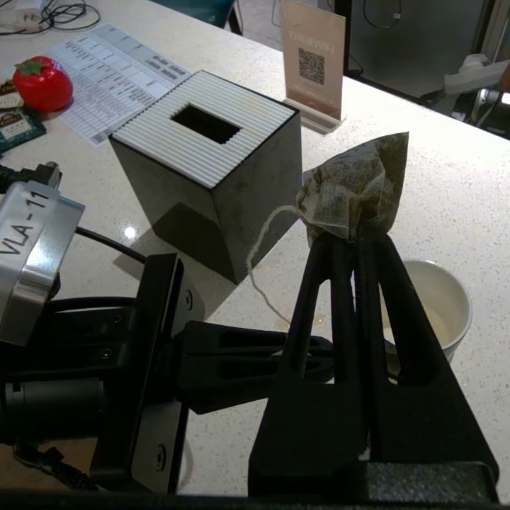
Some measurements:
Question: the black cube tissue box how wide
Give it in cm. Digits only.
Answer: 16.6

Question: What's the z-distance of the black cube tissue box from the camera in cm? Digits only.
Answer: 41.5

